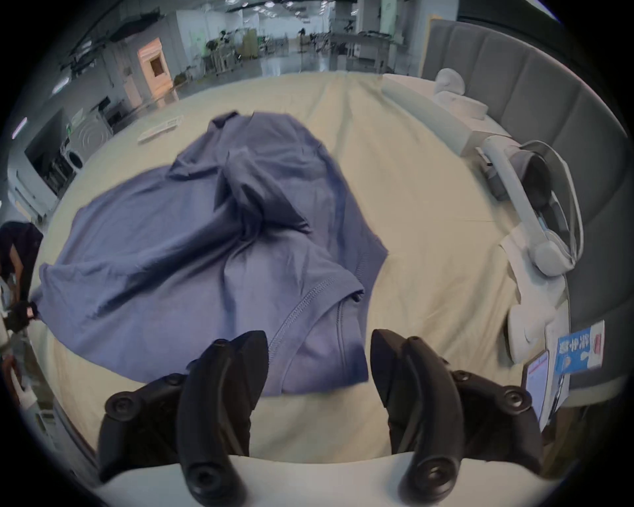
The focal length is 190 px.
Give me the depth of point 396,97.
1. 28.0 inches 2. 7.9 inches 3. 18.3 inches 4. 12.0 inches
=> 4.
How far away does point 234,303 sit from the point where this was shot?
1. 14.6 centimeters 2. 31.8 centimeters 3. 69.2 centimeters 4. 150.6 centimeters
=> 1.
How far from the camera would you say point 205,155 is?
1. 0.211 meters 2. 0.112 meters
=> 1.
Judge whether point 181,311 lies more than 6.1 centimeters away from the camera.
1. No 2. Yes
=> 2.
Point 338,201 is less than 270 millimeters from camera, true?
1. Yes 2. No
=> 1.
